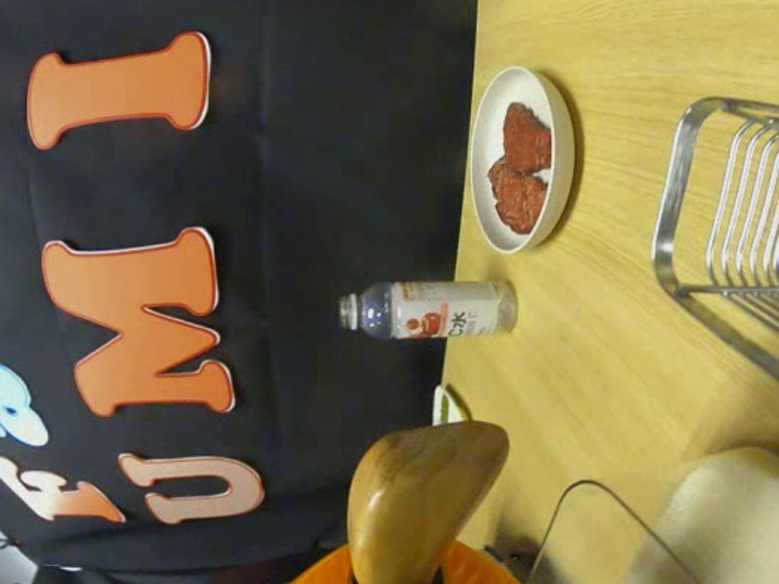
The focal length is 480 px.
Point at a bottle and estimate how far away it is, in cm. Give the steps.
Pixel: (398, 309)
Edge pixels: (338, 310), (514, 310)
Size in the image = 514 - 338 = 176 px
True size ≈ 18.8 cm
Distance = focal length × true size / size in the image = 480 × 18.8 / 176 = 51.3 cm
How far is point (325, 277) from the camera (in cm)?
74.6
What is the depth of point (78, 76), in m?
0.495
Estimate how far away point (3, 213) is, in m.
0.574
